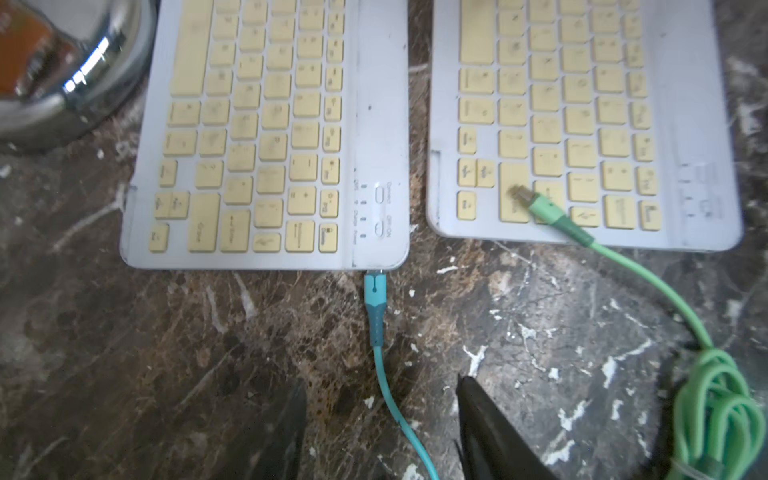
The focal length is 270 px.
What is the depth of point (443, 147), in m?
0.14
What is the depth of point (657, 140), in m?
0.14
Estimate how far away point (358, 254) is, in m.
0.13
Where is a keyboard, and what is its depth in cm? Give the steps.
Pixel: (270, 179)
Endpoints: (141, 134), (408, 134)
Span in pixels = 408 - 141 = 267 px
True span ≈ 14.8 cm
Distance from the camera = focal length · true span / span in pixels = 270 · 14.8 / 267 = 15.0 cm
